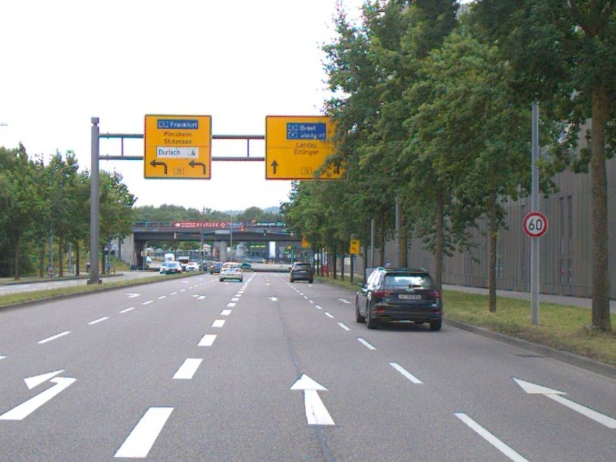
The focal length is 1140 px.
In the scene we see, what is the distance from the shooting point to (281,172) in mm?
54777

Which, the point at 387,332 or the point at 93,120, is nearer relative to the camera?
the point at 387,332

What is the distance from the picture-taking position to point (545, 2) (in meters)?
20.2

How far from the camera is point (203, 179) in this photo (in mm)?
54635

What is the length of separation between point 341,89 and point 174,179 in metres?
10.6

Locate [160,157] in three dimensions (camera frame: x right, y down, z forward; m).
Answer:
(-7.07, -3.38, 54.50)

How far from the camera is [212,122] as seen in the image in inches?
2248

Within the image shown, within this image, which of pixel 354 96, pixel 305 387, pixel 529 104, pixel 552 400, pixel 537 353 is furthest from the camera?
pixel 354 96

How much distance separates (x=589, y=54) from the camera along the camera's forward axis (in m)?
20.7

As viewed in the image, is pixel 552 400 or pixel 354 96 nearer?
pixel 552 400

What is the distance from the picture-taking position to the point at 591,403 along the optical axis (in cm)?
1275

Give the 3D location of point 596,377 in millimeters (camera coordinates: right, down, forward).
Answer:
(4089, 1968, 16130)

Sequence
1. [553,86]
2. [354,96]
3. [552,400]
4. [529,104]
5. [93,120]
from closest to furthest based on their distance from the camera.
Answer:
[552,400]
[553,86]
[529,104]
[354,96]
[93,120]

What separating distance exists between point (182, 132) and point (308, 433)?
45.4 meters

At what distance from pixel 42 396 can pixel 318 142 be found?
43.1 m

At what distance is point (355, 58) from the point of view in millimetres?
49340

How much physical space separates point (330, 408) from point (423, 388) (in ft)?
8.27

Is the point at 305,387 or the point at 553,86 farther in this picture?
the point at 553,86

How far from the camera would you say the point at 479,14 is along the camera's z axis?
21782 mm

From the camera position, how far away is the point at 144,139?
54525mm

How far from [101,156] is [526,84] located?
33.4 m

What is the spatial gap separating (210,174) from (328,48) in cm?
863

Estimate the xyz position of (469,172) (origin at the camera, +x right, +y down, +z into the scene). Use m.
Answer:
(4.81, -1.66, 34.14)
